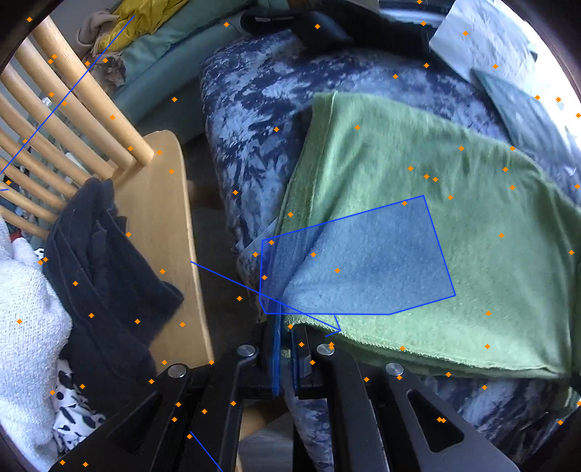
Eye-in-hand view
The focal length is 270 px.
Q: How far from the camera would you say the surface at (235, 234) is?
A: Approx. 21.0 cm.
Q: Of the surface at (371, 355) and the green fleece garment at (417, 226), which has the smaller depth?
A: The surface at (371, 355).
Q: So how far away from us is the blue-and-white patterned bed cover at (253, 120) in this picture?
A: Approx. 23.3 cm.
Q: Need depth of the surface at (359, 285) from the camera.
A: Approx. 13.9 cm.
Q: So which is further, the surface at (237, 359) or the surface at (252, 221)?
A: The surface at (252, 221).
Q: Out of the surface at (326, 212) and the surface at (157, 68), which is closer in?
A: The surface at (326, 212).
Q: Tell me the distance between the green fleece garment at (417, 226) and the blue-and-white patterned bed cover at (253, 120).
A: Approx. 19.7 cm.
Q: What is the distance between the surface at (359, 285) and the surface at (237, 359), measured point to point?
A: Approx. 9.2 cm.
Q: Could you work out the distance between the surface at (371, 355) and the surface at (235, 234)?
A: Approx. 14.8 cm.
